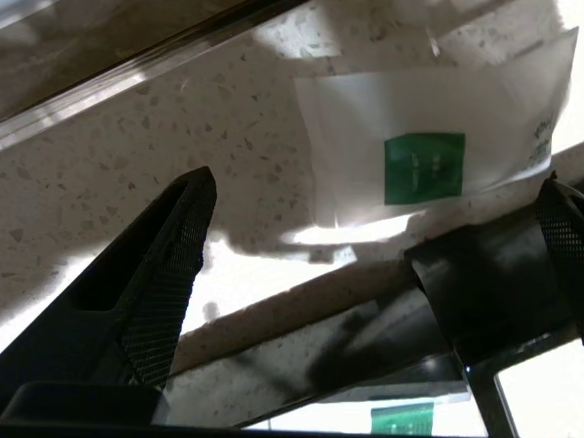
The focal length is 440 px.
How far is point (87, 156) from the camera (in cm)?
15.2
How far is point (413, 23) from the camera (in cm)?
14.3
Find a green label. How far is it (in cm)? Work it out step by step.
Pixel: (425, 157)
Edge pixels: (385, 169), (462, 168)
Size in the image = √((462 - 385)² + (169 - 168)²) = 77 px
Real size ≈ 2.6 cm
Depth = focal length × real size / size in the image = 440 × 2.6 / 77 = 14.9 cm
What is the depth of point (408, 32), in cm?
15.0
